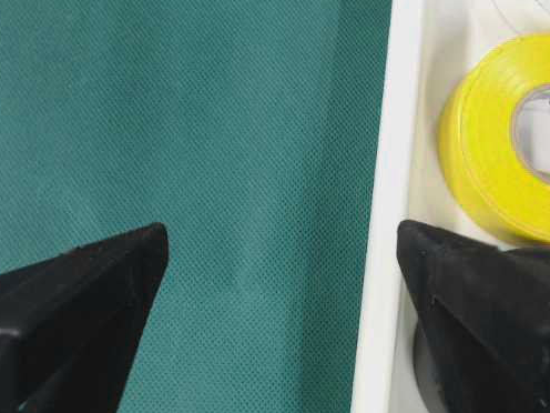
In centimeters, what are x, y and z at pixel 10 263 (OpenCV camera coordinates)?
(-8.4, 1.8, 23.0)

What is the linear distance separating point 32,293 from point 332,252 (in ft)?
0.497

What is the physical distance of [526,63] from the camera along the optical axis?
0.790ft

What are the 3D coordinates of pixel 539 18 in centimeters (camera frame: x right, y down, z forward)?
(9.5, -6.8, 25.9)

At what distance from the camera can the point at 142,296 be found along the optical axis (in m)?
0.141

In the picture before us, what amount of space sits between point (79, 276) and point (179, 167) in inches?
5.29

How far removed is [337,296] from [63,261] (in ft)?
0.445

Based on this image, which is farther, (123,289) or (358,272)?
(358,272)

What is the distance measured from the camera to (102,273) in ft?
0.386

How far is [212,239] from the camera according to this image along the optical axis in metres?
0.241

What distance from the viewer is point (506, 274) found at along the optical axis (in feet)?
0.360

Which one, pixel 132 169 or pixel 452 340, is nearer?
pixel 452 340

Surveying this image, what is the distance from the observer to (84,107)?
0.244 m

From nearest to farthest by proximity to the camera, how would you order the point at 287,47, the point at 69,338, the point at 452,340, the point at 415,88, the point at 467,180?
the point at 69,338
the point at 452,340
the point at 415,88
the point at 467,180
the point at 287,47

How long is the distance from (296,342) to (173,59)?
0.106 metres

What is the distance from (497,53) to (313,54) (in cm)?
6.3

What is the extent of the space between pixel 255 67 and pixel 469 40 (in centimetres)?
8.2

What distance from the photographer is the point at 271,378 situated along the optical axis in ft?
0.768

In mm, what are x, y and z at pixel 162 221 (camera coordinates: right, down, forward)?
(-37, 5, 240)

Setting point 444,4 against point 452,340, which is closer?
point 452,340

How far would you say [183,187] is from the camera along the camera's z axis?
243mm

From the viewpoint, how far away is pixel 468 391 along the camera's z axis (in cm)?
12.0

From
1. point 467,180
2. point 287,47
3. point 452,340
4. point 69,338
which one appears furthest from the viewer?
point 287,47
